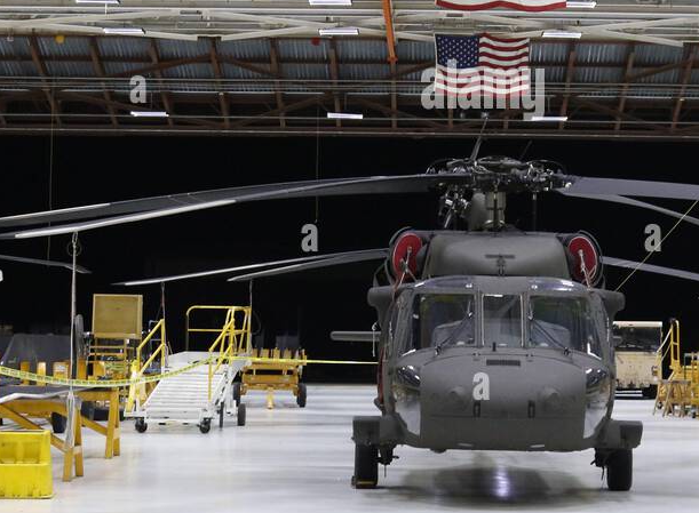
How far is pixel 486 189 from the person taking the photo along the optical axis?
14.4 meters

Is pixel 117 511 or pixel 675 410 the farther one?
pixel 675 410

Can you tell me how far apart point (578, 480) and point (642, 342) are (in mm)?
18366

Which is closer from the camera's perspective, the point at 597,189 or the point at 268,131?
the point at 597,189

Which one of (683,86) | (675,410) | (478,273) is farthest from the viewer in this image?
(683,86)

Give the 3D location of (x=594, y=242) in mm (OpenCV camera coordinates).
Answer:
(2219, -119, 14054)

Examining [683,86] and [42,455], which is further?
[683,86]

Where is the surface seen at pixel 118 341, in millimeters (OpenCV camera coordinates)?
(-4527, 1647, 31419)

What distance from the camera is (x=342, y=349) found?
144 feet

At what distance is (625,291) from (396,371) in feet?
100

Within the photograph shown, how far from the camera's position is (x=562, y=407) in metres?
11.2

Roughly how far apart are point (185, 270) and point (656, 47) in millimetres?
13268

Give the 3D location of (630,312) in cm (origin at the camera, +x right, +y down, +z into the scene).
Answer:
(775, 156, 4275)

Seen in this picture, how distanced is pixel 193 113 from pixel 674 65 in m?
12.9

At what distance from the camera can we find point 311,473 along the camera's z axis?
1484cm

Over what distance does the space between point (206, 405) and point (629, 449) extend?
10.0m

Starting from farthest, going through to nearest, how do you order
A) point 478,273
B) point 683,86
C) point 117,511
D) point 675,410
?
point 683,86 → point 675,410 → point 478,273 → point 117,511

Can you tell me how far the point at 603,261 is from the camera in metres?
15.5

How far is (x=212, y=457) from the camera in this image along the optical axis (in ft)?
55.7

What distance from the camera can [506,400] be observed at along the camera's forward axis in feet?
36.4

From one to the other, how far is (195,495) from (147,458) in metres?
4.19

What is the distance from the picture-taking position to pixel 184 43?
3770cm

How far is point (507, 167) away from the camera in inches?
555
